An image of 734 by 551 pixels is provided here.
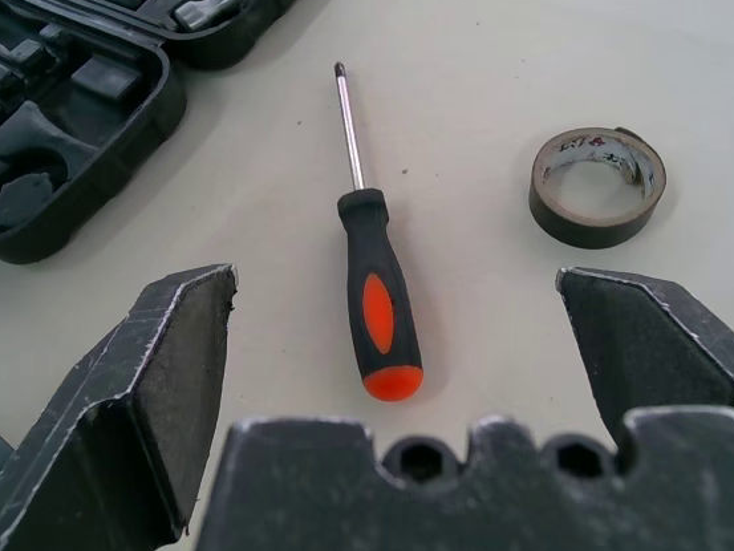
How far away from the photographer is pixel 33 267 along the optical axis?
26.6 centimetres

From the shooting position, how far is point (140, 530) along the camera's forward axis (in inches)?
2.53

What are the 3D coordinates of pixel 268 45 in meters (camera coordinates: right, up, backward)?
(-0.057, 0.135, -0.306)

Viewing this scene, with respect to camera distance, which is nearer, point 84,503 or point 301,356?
point 84,503

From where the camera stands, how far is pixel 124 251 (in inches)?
10.21

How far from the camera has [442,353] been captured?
208 mm

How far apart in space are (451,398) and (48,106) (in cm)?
28.9

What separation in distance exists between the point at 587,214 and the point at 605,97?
6.6cm

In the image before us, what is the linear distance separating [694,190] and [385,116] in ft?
0.47

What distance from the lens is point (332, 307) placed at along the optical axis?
0.740 feet

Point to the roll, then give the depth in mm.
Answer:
[599, 186], 225 mm

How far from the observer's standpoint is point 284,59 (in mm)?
298

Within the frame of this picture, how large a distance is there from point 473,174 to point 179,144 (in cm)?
15.9

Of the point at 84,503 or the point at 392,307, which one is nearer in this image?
the point at 84,503

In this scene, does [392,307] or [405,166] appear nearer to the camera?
[392,307]

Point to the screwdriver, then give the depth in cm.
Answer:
(376, 295), 20.4 cm

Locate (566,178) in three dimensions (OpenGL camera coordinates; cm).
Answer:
(8.7, 4.3, -23.0)

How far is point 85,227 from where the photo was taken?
0.27m

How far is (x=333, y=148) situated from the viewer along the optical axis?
0.26 metres
